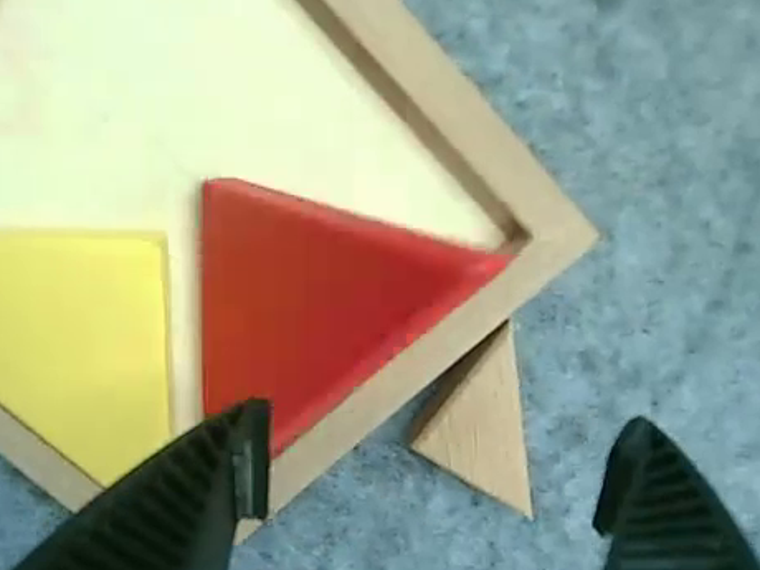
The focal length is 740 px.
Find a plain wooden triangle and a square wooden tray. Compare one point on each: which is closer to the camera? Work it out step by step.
Plain wooden triangle: at (481, 422), depth ≈ 15.6 cm
Square wooden tray: at (417, 66), depth ≈ 13.5 cm
Compare the depths: 13.5 < 15.6
Answer: square wooden tray
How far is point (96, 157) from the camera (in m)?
0.144
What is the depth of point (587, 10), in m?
0.141
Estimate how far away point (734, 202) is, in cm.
15.3
